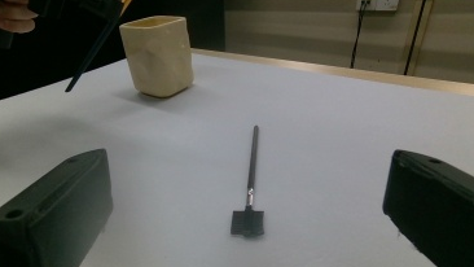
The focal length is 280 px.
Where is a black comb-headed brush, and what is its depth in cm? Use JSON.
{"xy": [246, 222], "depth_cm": 22.0}
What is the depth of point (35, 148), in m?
0.35
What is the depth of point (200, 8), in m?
1.34
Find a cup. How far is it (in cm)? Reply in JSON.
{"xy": [156, 35], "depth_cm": 39.4}
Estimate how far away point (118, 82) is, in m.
0.54
